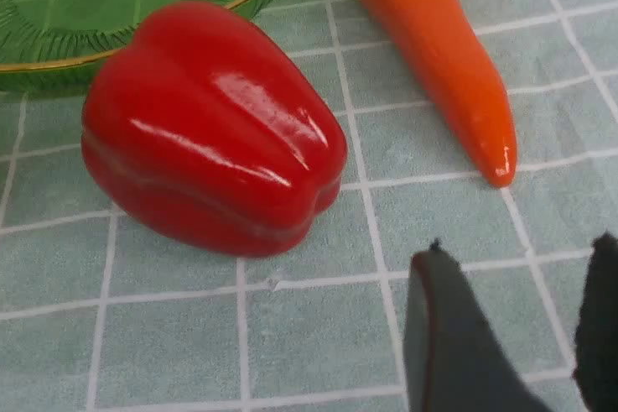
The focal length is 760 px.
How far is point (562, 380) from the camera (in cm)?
22.0
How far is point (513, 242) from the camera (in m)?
0.26
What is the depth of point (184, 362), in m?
0.24
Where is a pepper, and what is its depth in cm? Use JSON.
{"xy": [216, 148], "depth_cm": 23.7}
